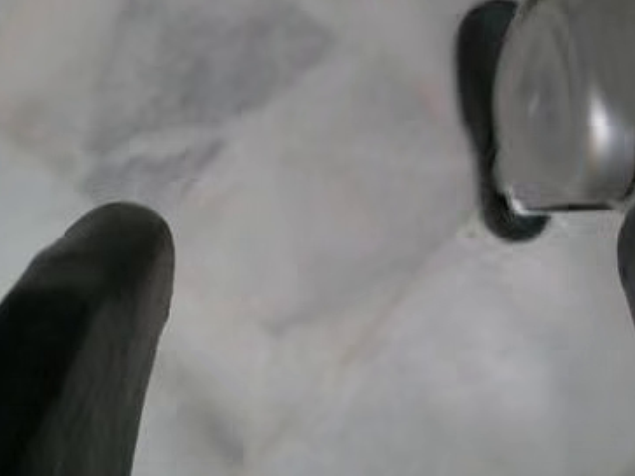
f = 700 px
So is the point at column 530, row 261 further from the camera than 100 cm, would you say?
A: Yes
B: No
-> B
how far away is the point at column 551, row 380 from the point at column 586, row 104
A: 85.6 cm
B: 44.2 cm
C: 165.9 cm
D: 22.8 cm
-> B
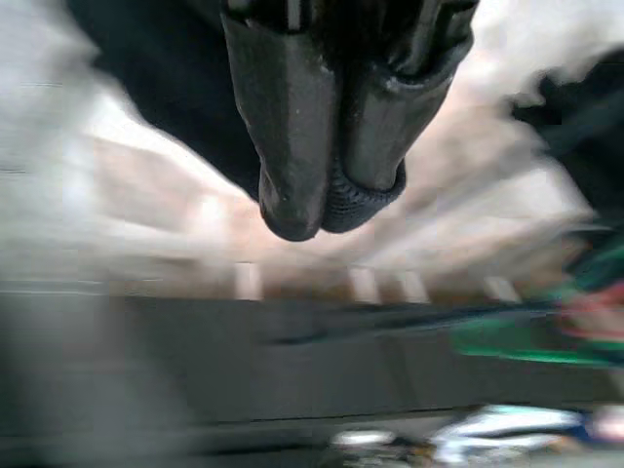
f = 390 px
So is the point at column 77, row 339 further from the camera than 52 cm, would you say?
A: Yes
B: No
-> A
how far away is the point at column 586, row 18 from the point at column 116, row 354
A: 126.8 cm
B: 198.7 cm
C: 80.9 cm
-> A
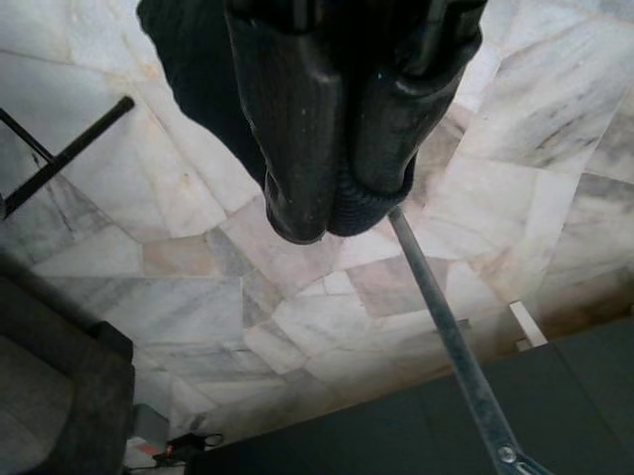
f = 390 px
So is the point at column 101, row 73 further from the camera than 49 cm, would you say?
A: Yes
B: No
-> A
how far away is the point at column 378, row 273 from the point at column 106, row 213
A: 142.5 cm
B: 71.7 cm
-> B
